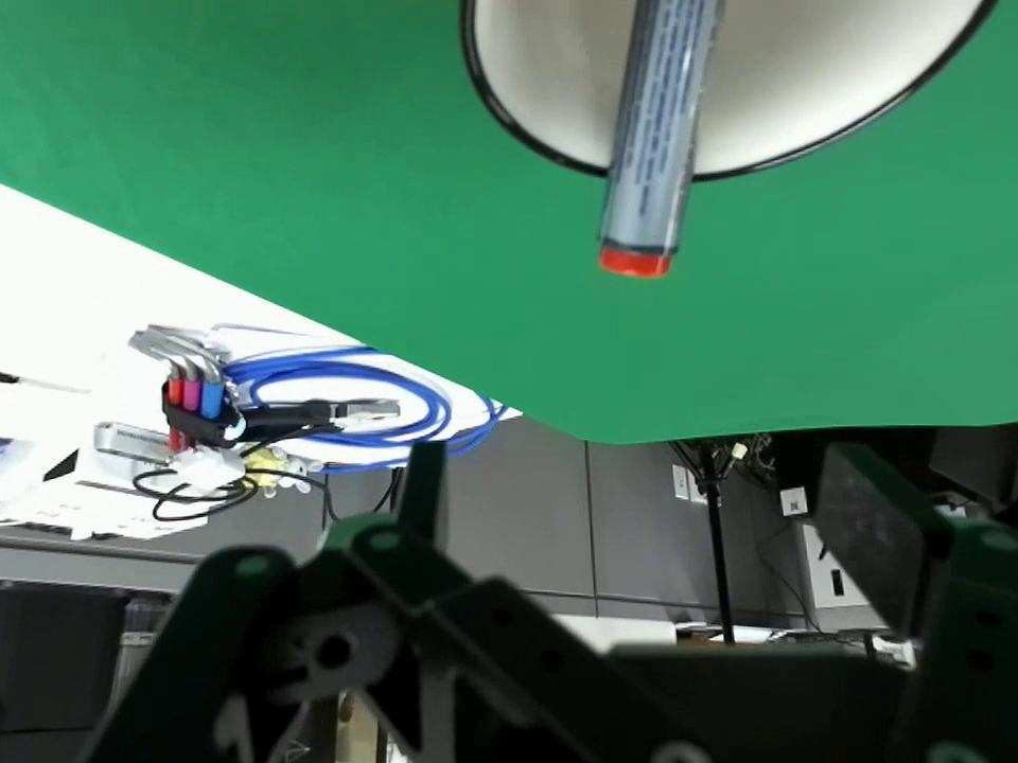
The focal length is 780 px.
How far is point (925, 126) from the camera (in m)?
0.30
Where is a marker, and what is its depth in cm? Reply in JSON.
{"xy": [655, 138], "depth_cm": 15.6}
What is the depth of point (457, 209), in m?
0.35
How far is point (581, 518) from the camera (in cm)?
230.1
